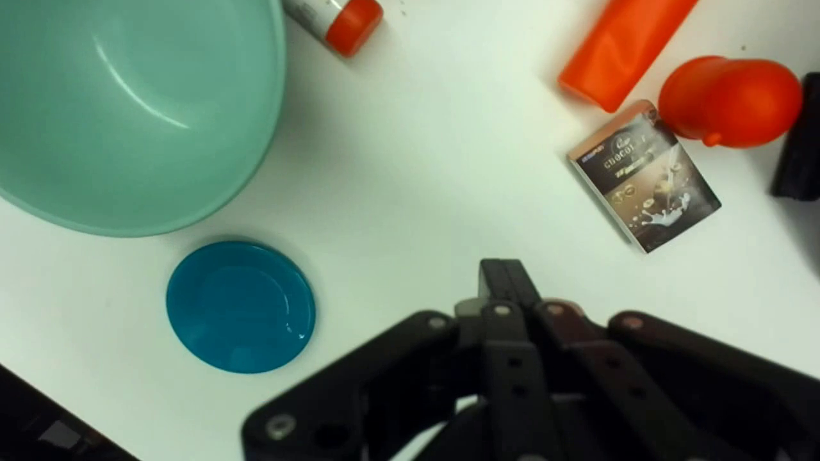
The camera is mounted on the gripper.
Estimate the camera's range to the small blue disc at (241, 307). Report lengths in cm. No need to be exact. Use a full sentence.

The distance from the camera to the small blue disc at (241, 307) comes out to 32 cm.

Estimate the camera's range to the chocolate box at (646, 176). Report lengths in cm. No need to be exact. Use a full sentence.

The distance from the camera to the chocolate box at (646, 176) comes out to 27 cm.

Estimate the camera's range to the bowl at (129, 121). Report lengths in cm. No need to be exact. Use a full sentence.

The distance from the camera to the bowl at (129, 121) comes out to 27 cm.

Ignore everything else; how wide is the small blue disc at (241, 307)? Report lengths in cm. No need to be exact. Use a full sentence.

The width across the small blue disc at (241, 307) works out to 10 cm.

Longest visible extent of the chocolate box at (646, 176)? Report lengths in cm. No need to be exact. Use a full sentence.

End to end, the chocolate box at (646, 176) spans about 8 cm.

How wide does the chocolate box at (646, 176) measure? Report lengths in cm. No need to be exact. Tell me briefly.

For the chocolate box at (646, 176), the width is 5 cm.

